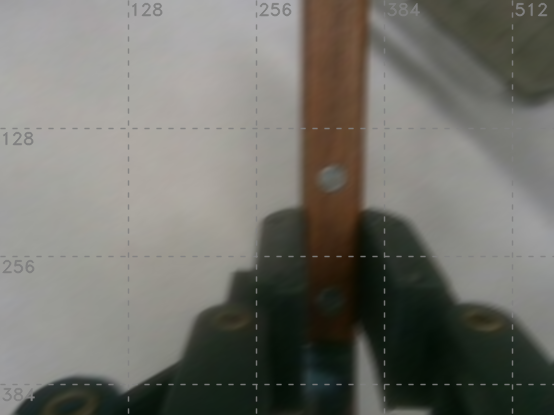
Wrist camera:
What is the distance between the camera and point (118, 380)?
0.150 meters
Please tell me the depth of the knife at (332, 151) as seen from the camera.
0.087 meters
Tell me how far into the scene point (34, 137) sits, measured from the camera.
0.173 meters
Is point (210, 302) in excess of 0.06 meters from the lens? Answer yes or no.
yes
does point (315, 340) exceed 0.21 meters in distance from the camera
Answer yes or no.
no
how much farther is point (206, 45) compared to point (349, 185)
0.088 meters
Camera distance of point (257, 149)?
0.164 meters
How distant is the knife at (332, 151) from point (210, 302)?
0.085 meters
